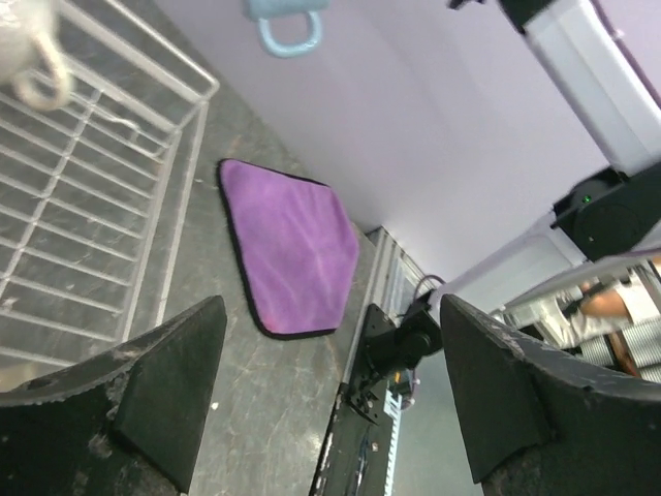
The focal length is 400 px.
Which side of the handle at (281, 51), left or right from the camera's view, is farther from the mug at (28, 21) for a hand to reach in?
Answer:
Right.
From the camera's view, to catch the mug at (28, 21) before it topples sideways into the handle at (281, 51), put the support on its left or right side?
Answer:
Right.
